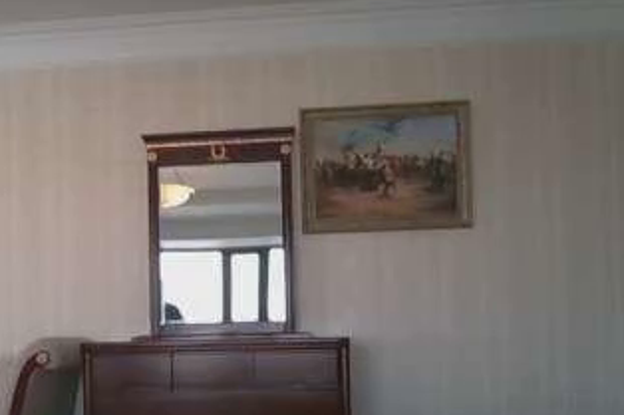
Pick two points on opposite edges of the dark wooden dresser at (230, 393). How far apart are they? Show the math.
Physical size ≈ 113.0 cm
Edges: (85, 401), (349, 388)
Size in the image = √((349 - 85)² + (401 - 388)²) = 264 px
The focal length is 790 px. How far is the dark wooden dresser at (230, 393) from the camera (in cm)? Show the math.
Distance = focal length × physical size / size in the image = 790 × 113.0 / 264 = 338.1 cm
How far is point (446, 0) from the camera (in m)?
3.673
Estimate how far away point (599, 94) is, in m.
3.616
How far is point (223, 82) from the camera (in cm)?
382.1
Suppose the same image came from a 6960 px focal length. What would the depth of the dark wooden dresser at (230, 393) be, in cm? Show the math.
Distance = focal length × physical size / size in the image = 6960 × 113.0 / 264 = 2979.1 cm
